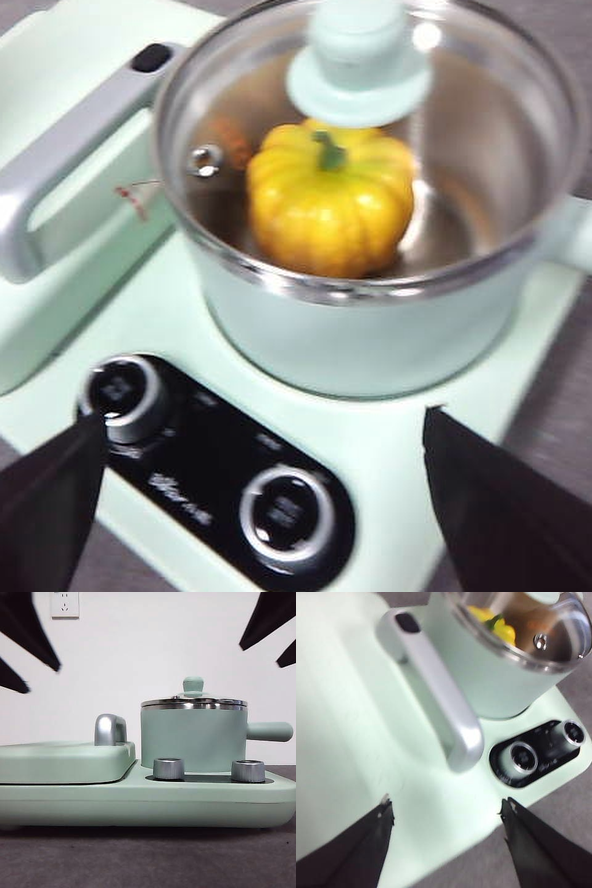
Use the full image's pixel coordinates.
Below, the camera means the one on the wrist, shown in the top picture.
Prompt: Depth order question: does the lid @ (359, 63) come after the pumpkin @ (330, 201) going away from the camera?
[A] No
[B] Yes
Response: [A]

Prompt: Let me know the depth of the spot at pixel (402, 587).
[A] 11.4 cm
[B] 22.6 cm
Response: [B]

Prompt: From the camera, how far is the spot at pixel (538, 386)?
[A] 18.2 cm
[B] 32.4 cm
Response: [B]

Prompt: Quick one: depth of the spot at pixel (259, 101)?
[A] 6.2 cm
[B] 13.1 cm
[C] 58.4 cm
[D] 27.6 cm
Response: [D]

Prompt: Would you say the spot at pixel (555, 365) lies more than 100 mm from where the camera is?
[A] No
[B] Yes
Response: [B]

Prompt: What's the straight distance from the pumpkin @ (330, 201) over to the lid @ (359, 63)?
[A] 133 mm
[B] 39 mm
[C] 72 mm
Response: [C]

